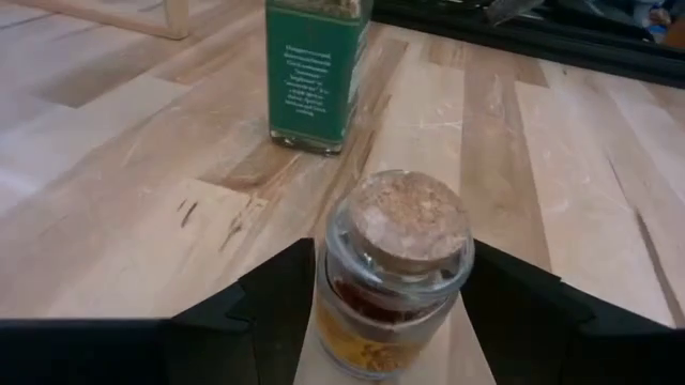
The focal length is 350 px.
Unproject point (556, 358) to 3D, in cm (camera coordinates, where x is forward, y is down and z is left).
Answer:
(6.1, 2.9, -3.7)

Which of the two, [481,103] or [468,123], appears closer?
[468,123]

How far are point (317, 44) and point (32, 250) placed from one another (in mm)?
141

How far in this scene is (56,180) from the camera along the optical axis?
0.520 ft

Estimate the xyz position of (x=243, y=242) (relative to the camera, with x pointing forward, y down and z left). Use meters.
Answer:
(0.145, 0.019, 0.043)

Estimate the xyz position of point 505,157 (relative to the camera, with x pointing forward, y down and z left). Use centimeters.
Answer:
(21.7, -2.5, -10.1)

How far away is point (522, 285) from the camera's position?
0.07 metres

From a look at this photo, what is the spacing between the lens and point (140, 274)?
0.423 feet

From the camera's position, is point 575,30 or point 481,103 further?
point 575,30

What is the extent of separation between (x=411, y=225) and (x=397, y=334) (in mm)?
30

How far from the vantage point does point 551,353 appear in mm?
62

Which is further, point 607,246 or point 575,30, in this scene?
point 575,30

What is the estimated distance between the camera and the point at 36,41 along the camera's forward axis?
25.7 cm

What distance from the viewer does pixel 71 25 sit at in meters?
0.28

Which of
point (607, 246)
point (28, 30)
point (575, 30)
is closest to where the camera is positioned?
point (607, 246)

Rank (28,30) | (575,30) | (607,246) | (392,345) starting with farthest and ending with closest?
(575,30) > (28,30) > (607,246) > (392,345)

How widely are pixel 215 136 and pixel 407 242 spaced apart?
151mm

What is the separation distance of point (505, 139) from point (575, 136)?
6.1 cm

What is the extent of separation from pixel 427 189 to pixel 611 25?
1.474 ft

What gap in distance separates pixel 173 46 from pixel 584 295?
1.041ft

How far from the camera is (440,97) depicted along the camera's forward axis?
268 millimetres

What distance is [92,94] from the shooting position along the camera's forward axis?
0.21 metres

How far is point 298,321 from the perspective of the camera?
0.09 m
